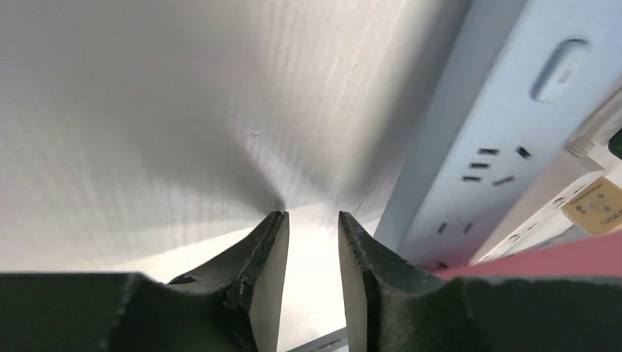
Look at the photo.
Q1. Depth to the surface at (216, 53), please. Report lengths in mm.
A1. 89

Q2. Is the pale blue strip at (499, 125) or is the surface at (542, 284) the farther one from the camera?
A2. pale blue strip at (499, 125)

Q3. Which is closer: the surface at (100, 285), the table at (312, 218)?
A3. surface at (100, 285)

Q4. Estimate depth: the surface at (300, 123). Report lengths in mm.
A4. 118

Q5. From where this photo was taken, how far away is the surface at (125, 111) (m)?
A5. 0.090

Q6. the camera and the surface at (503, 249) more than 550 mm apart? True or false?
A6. false

